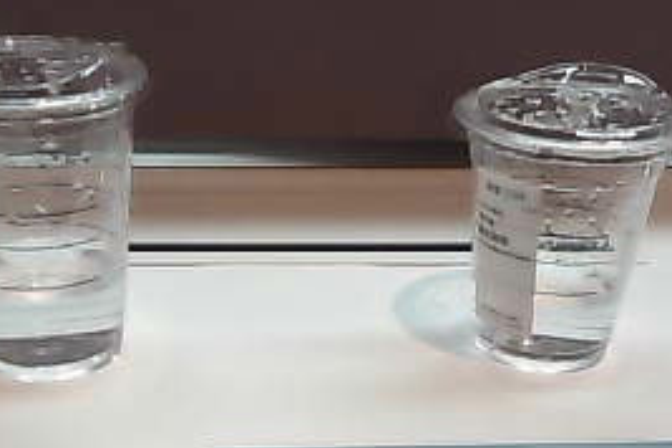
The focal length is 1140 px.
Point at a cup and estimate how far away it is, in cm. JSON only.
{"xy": [21, 114], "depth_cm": 42.1}
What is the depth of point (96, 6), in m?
0.674
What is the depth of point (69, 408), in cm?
46.4
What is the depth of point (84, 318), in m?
0.479
